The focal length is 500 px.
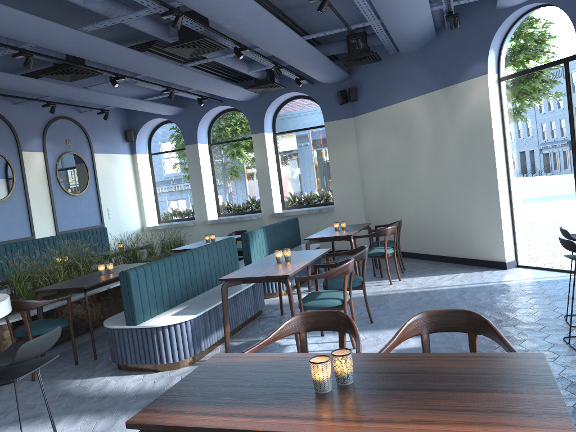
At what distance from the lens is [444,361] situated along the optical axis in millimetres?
1971

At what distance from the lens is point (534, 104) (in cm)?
639

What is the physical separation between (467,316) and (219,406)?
1.35 m

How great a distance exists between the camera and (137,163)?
1148 centimetres

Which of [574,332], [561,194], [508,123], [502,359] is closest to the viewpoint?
[502,359]

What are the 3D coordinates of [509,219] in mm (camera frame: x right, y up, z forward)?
(3067, -51, 6912)

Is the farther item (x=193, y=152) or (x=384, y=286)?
(x=193, y=152)

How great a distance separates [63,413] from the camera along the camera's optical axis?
3.84 metres

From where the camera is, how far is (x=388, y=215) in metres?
9.13

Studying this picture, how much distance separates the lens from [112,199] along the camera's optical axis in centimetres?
1071

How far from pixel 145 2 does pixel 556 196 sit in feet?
17.4

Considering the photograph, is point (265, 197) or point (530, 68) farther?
point (265, 197)

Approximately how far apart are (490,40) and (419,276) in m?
3.33

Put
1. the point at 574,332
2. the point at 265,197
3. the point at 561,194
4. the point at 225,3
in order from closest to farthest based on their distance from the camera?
the point at 574,332, the point at 225,3, the point at 561,194, the point at 265,197

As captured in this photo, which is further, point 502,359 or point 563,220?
point 563,220

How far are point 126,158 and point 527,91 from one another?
327 inches

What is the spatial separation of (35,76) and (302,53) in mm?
4392

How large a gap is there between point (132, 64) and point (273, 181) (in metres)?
4.47

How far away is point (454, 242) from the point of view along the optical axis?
304 inches

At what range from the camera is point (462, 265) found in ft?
24.8

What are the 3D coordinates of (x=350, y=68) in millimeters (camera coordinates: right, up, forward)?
(1204, 2835, 9579)

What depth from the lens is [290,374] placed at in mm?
2044

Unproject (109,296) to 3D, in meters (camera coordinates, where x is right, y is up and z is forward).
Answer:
(-2.41, -1.08, 6.74)
